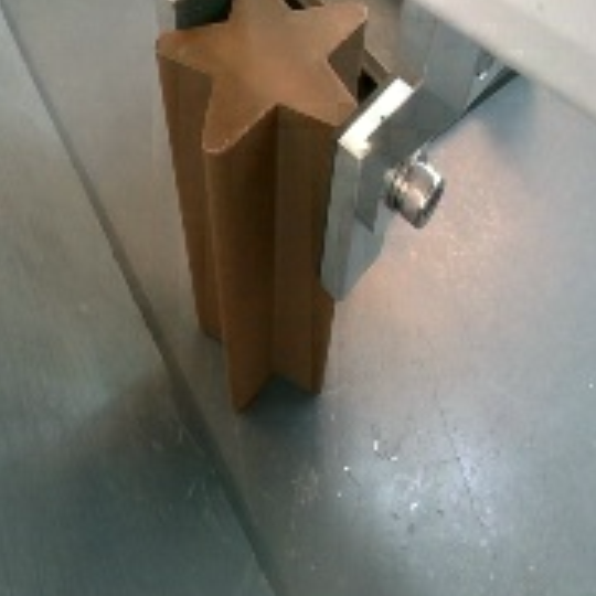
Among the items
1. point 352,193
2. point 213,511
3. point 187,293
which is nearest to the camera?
point 352,193

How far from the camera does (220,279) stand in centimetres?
13.6

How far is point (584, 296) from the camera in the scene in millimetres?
219

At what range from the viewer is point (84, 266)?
0.635 ft

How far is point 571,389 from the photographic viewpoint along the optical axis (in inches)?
7.97

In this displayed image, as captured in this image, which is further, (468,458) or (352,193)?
(468,458)

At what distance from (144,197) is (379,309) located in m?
0.115

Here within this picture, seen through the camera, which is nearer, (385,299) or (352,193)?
(352,193)

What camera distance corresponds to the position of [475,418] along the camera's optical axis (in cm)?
19.7

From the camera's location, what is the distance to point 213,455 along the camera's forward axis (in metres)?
0.189

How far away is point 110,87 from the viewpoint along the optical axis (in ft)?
0.886

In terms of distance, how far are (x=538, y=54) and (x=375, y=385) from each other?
0.139 meters

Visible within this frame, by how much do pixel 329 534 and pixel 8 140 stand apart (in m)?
0.178

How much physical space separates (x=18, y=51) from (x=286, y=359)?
8.03 inches

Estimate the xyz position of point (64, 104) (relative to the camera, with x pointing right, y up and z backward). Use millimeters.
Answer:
(-125, 78, -265)

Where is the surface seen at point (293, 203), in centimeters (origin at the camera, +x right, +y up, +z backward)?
(-0.1, 1.8, -13.0)

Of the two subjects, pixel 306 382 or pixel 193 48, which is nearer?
pixel 193 48

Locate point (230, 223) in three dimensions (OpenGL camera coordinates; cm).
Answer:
(-1.6, 1.3, -12.2)

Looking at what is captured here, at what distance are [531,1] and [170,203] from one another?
0.191 m

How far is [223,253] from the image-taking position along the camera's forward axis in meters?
0.128

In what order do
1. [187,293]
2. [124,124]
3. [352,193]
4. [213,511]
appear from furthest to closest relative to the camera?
[124,124], [187,293], [213,511], [352,193]

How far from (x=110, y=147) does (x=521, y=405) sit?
20.4cm

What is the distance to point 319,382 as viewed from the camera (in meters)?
0.188
